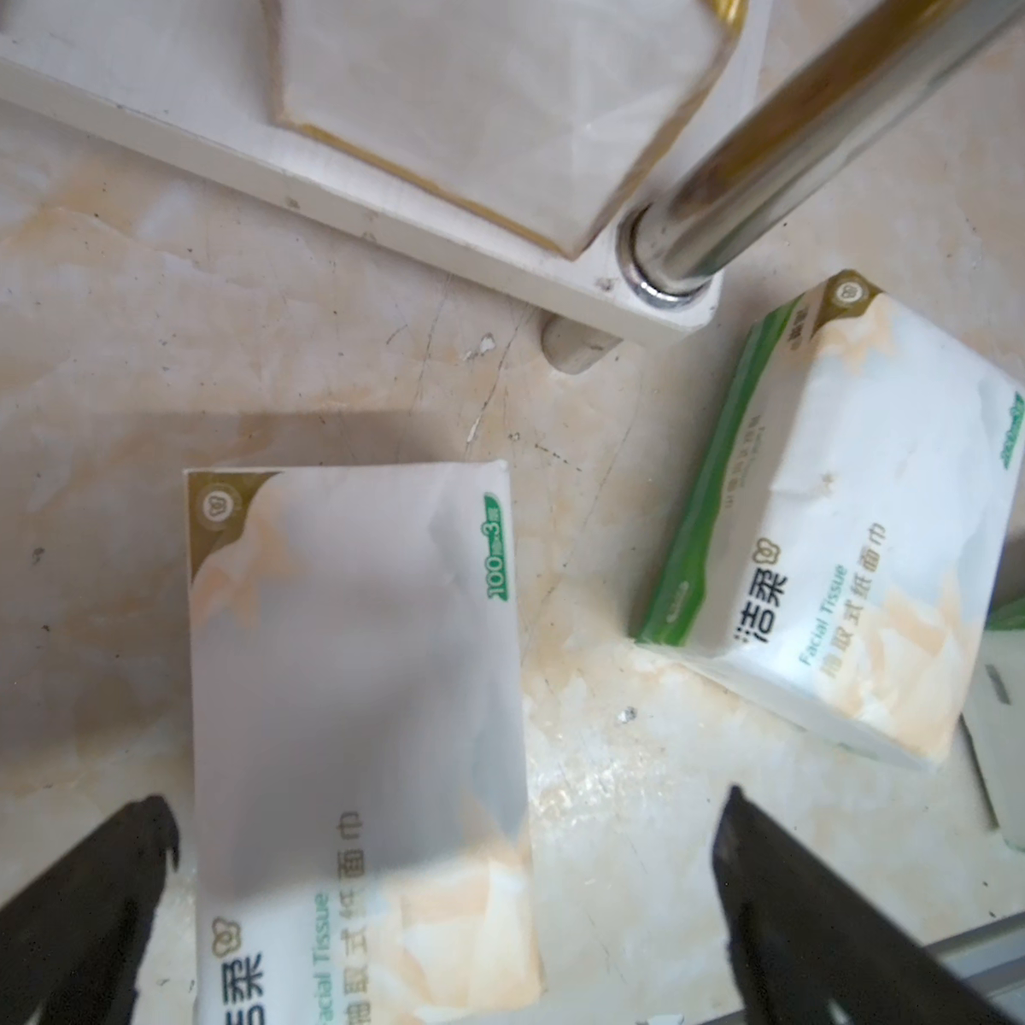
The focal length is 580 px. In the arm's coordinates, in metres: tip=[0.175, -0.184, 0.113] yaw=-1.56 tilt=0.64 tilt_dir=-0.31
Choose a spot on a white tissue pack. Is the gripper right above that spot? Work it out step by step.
White tissue pack: pixel (366, 877)
Spot straight below the gripper: (391, 753)
Offset right in the picture ≈ -0.006 m
Offset up in the picture ≈ -0.026 m
Picture right, in the arm's axes = (cos(yaw), sin(yaw)) = (cos(-1.56), sin(-1.56)) = (0.011, -1.000)
Picture up, in the arm's axes = (-sin(yaw), cos(yaw)) = (1.000, 0.011)
Move = offset right · picture right + offset up · picture up = -0.006 · (0.011, -1.000) + (-0.026) · (1.000, 0.011) = (-0.026, 0.006) m
New position = tip + move = (0.175, -0.184) + (-0.026, 0.006) = (0.149, -0.178) m
Distance to move = √((-0.026)² + 0.006²) = 0.027 m
Lined up (within 0.02 m)? 0.027 ≥ 0.02, so no
